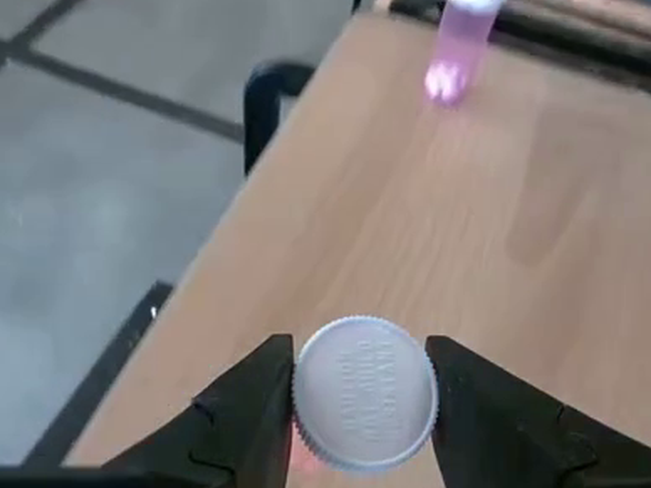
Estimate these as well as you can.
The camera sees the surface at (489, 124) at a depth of 26.8 cm.
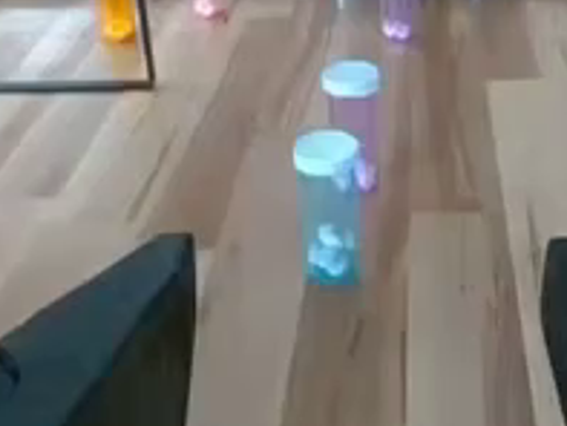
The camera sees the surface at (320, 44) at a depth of 62.0 cm.
